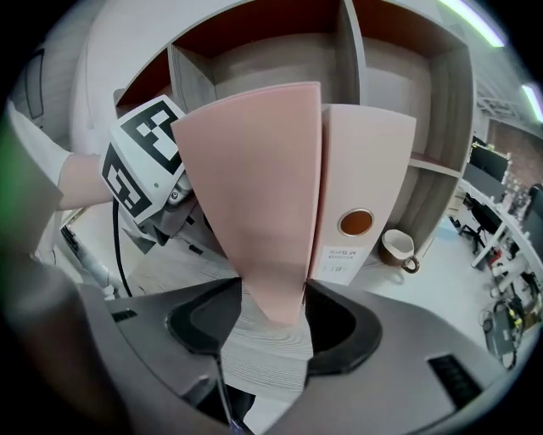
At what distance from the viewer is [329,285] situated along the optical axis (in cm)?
7.3

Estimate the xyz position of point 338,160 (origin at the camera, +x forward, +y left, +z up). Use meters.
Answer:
(0.070, -0.040, 0.034)

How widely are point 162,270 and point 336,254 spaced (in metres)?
0.511

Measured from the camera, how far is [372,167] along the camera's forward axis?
0.067 m

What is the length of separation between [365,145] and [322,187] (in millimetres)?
38

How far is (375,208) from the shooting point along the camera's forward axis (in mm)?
82

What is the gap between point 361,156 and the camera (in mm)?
65

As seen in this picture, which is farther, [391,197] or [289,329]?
[289,329]

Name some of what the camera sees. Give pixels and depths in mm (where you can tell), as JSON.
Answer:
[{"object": "desk", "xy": [264, 352]}, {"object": "pink binder", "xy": [254, 195]}, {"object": "spine label", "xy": [338, 262], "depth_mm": 127}, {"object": "mug", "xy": [396, 248]}]

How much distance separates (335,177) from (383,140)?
3.8 centimetres

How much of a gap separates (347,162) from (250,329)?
1.037 ft

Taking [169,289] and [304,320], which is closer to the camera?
[304,320]

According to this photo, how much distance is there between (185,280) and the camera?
307 millimetres

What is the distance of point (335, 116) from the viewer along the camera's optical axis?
0.063m

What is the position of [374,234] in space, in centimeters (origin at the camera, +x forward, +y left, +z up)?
(9.5, -8.9, -1.6)

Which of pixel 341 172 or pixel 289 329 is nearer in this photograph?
pixel 341 172

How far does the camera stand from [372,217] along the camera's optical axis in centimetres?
8.7

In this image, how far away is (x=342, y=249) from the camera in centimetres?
11.4
